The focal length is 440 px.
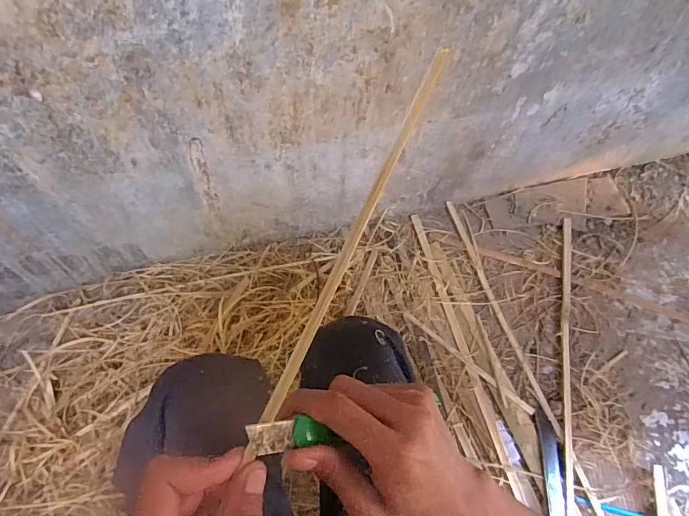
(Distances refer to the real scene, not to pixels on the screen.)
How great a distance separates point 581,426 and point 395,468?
2.716 ft

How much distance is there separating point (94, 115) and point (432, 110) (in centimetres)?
60.2

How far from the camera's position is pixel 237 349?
0.920 meters

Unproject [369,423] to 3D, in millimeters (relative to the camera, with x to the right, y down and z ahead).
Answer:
(15, 100, 267)

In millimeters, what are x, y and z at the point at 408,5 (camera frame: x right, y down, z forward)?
(99, -389, 681)

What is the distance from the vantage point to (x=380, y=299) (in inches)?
40.51

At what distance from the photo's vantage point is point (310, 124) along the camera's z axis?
82.0 cm

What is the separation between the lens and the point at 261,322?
965 millimetres

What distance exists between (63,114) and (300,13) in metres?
0.391

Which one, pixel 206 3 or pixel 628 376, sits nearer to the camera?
pixel 206 3

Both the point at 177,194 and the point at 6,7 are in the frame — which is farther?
the point at 177,194

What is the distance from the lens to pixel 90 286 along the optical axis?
1.024 metres

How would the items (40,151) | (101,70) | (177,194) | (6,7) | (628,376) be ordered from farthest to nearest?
(628,376) > (177,194) > (40,151) > (101,70) > (6,7)

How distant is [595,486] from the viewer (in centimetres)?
86.3

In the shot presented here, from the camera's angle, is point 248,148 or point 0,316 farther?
point 0,316

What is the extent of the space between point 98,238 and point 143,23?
0.495 meters

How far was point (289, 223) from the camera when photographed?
107.9 cm

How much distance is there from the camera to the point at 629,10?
0.810m

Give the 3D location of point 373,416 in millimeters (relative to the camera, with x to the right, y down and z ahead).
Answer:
(17, 97, 268)

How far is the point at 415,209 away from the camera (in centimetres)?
116.6

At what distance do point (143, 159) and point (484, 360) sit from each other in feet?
2.631

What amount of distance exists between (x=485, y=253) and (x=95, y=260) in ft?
3.036

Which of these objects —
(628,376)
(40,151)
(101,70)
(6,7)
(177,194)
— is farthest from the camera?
(628,376)
